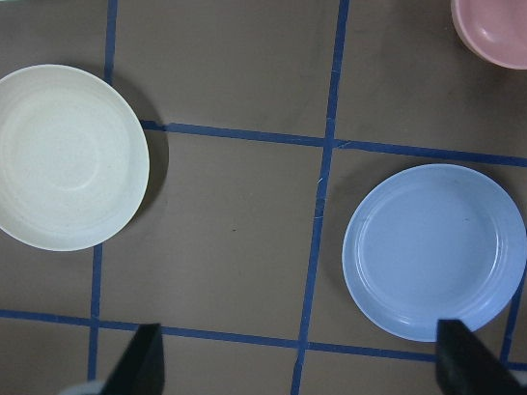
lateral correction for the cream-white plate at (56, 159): left
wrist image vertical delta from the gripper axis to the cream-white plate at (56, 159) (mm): up by 31
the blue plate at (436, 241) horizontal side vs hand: right
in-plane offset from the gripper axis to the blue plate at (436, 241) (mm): right by 183, then down by 62
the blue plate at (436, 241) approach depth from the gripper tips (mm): 345
